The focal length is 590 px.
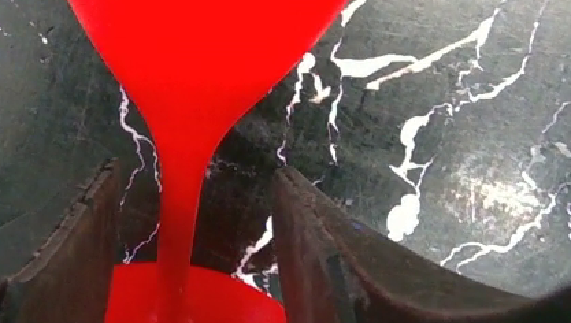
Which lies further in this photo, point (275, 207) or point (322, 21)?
point (275, 207)

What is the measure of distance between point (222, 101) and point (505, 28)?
86mm

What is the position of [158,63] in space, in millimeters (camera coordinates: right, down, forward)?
(-25, -19, 113)

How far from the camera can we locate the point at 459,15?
16.4cm

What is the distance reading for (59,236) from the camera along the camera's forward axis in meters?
0.094

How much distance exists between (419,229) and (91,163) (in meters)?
0.101

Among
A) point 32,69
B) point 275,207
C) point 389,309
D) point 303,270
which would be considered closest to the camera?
point 389,309

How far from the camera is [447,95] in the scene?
171 mm

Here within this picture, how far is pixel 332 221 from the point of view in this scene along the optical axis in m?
0.108

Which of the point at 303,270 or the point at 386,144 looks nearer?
the point at 303,270

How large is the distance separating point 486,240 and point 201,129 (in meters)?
0.098

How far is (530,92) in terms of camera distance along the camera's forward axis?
0.559ft

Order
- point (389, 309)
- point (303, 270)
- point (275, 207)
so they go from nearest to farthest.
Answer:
point (389, 309)
point (303, 270)
point (275, 207)

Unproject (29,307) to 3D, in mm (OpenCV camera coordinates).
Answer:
(-32, 19, 73)

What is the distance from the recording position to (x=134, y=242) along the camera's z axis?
186 mm

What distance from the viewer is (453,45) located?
0.167 meters

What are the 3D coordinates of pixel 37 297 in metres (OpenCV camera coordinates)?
(-0.033, 0.018, 0.077)

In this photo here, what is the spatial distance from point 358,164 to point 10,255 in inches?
4.39

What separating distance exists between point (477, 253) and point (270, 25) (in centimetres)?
10.7

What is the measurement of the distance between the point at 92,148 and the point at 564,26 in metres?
0.137

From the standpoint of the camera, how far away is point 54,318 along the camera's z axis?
85 mm

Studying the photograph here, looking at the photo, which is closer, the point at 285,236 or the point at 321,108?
the point at 285,236

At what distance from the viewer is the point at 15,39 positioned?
167 millimetres
